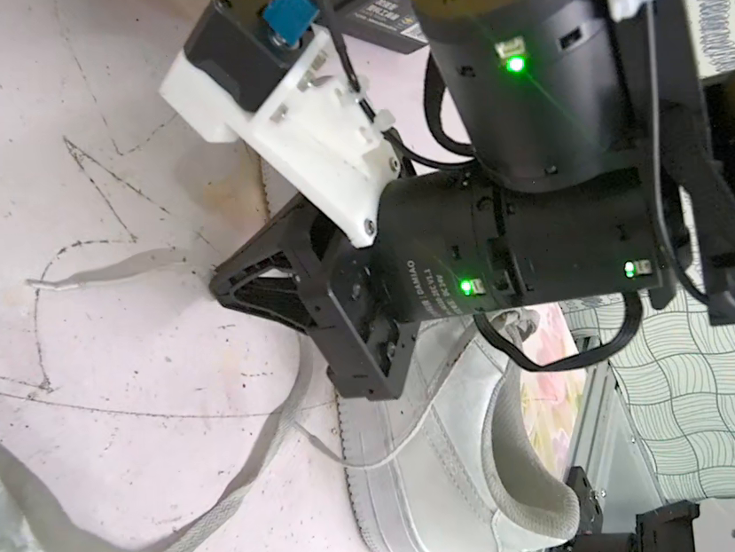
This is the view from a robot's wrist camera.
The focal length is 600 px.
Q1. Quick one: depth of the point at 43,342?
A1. 0.246 metres from the camera.

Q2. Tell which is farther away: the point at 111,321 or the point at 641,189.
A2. My answer is the point at 111,321.

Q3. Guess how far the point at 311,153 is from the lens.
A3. Its depth is about 0.221 metres.

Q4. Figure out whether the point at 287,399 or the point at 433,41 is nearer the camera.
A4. Should be the point at 433,41.

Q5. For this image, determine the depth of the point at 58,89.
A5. 0.274 metres from the camera.

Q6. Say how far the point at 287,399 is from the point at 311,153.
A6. 0.153 metres

